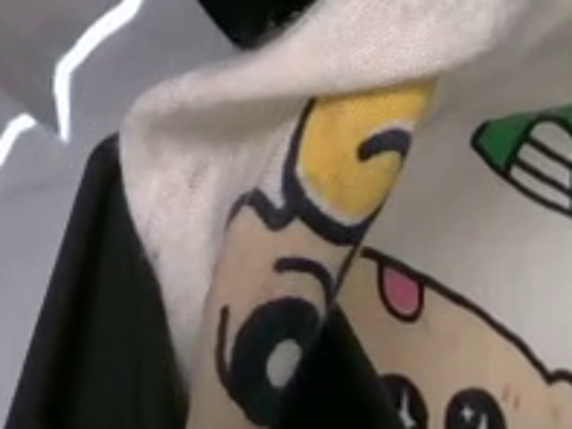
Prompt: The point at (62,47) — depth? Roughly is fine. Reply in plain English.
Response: Depth: 5 ft.

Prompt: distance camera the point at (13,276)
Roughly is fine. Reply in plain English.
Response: The point at (13,276) sits about 5 ft away.

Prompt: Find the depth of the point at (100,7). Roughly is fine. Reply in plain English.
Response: Estimated at 5 ft.

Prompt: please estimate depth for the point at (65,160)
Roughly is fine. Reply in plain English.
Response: It's roughly 5 ft from the lens.

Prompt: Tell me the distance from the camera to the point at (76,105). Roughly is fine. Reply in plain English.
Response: About 5 ft.

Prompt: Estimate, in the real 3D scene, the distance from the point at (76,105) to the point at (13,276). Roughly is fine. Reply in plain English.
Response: Approximately 1 ft.

